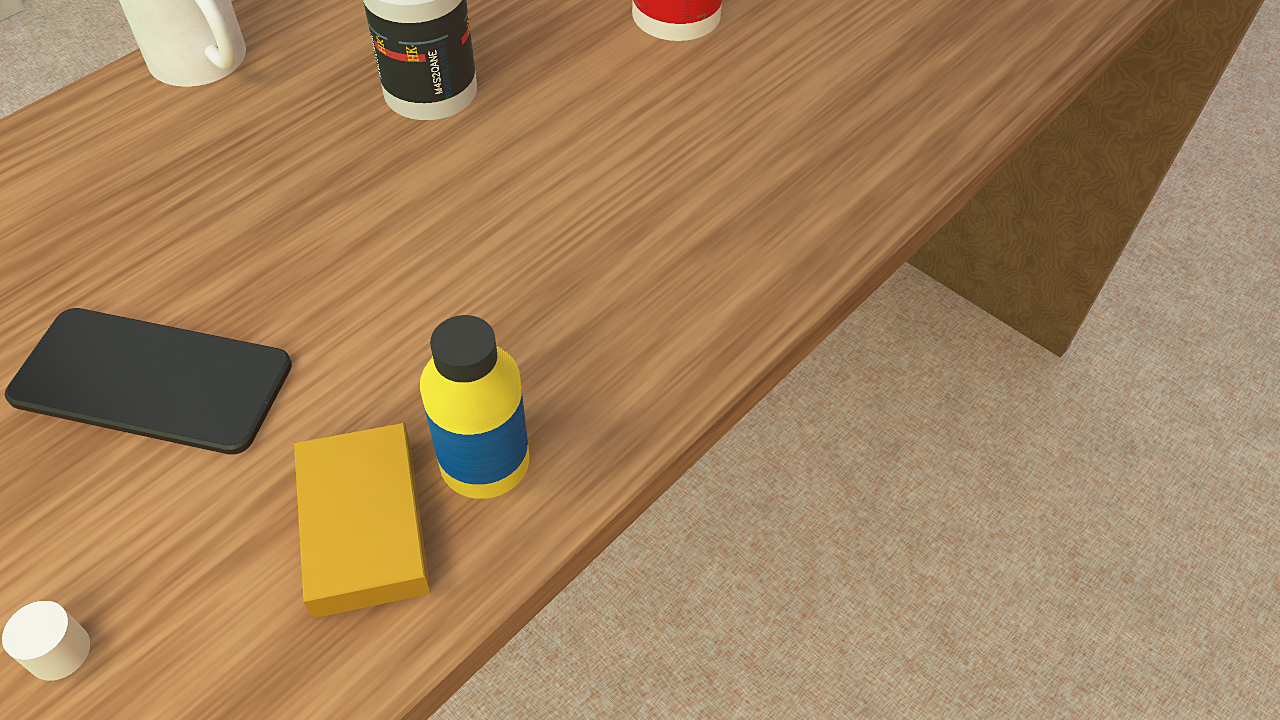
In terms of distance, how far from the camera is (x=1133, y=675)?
1.382 m

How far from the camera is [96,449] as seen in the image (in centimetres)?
58.3

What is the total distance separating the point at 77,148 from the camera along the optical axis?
0.722 meters

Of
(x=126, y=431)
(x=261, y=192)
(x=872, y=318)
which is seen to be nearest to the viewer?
(x=126, y=431)

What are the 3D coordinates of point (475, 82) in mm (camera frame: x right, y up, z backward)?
(-116, 196, -759)

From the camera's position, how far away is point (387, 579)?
519 millimetres

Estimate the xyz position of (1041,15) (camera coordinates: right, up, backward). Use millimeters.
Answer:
(311, 266, -832)

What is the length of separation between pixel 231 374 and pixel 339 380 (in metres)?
0.059

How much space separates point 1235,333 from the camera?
172.2cm

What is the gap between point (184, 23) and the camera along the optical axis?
72.4cm

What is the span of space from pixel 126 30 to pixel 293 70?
1.608m

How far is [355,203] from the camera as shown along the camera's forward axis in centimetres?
69.7

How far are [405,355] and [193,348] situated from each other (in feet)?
0.392

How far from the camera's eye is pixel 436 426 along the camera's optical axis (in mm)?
525

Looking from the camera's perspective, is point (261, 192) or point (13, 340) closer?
point (13, 340)

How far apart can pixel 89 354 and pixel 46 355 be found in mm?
24

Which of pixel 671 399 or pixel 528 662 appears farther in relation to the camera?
pixel 528 662
